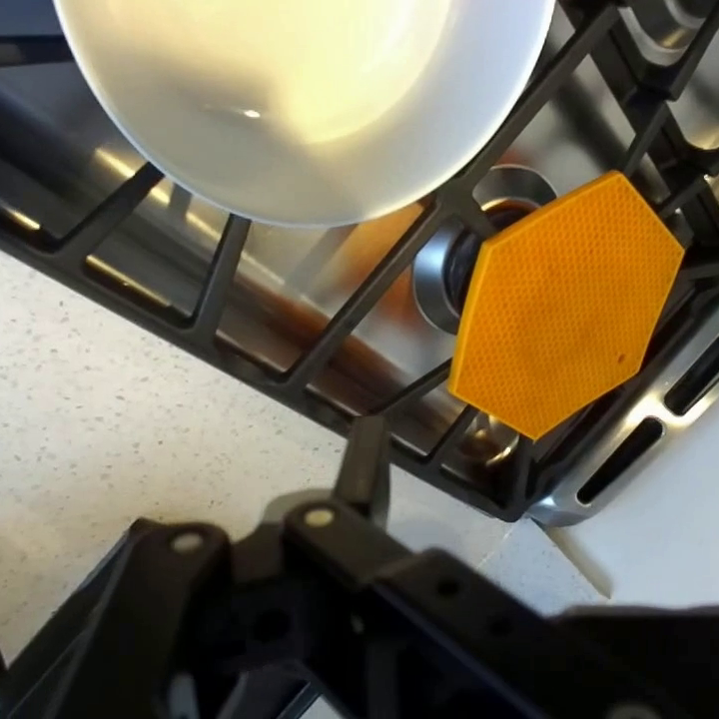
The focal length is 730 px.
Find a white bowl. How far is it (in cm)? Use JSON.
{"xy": [307, 106], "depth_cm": 31.4}
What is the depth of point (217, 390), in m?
0.423
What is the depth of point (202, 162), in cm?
26.1
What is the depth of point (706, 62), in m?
0.458
